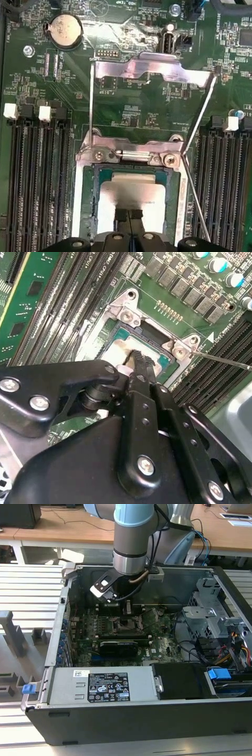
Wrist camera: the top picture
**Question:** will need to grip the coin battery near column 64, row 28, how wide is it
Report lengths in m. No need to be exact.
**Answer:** 0.02

